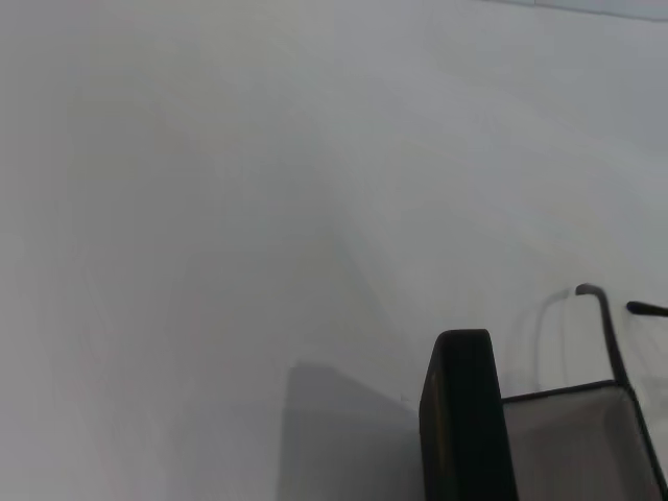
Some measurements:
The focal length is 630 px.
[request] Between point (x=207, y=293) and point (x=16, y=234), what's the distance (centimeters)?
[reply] 7.5 centimeters
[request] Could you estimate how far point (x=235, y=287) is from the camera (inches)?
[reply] 10.8 inches
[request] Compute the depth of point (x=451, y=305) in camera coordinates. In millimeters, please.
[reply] 327 millimeters
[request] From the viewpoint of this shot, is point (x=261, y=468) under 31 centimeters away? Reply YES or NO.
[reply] YES
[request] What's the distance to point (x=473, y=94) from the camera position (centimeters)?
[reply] 44.8 centimeters
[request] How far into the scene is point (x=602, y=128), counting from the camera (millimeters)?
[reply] 510 millimeters
